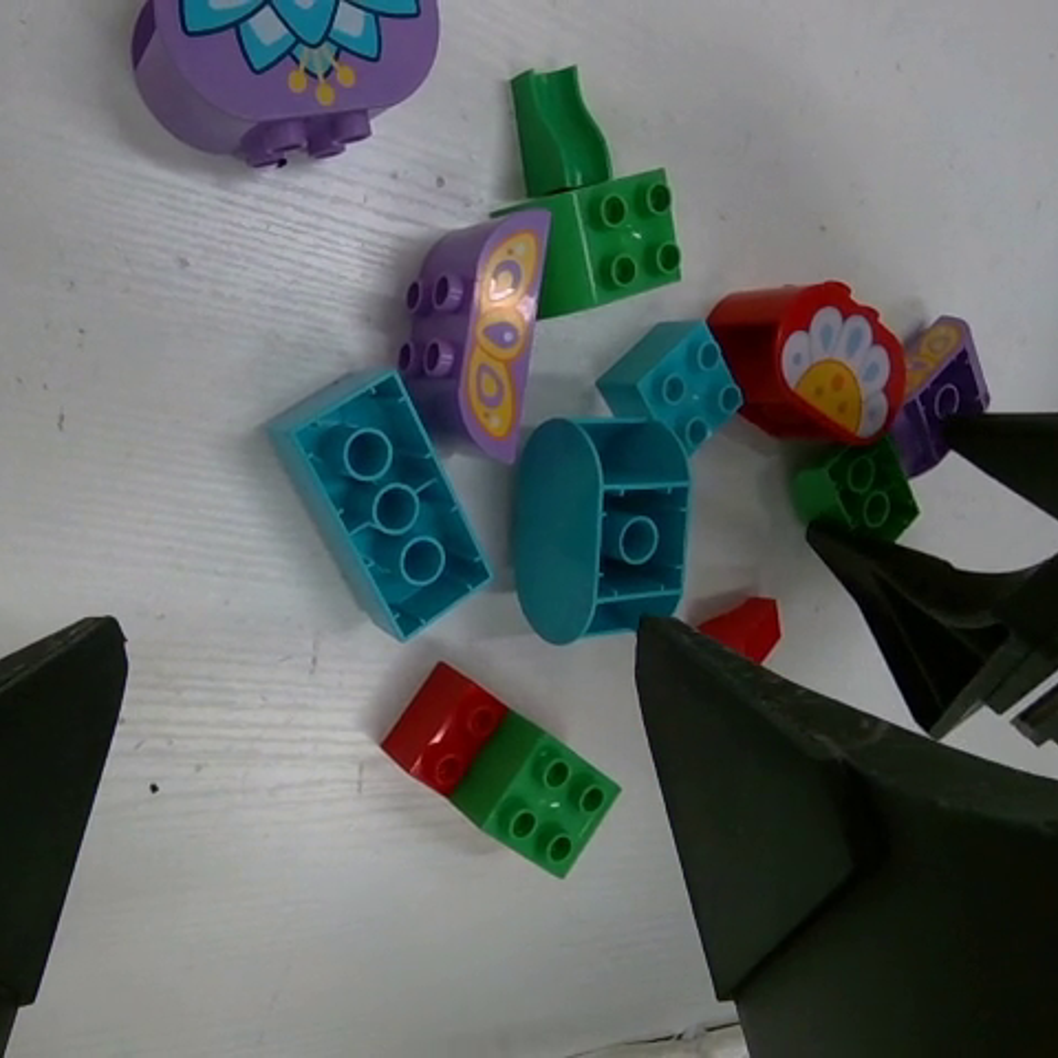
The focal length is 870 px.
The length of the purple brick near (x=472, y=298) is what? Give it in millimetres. around 52mm
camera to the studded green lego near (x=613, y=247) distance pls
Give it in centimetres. Approximately 23.7cm.
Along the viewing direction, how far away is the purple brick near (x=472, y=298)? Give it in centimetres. Roughly 20.6cm.
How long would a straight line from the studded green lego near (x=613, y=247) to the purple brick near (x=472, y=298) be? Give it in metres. Looks like 0.056m.
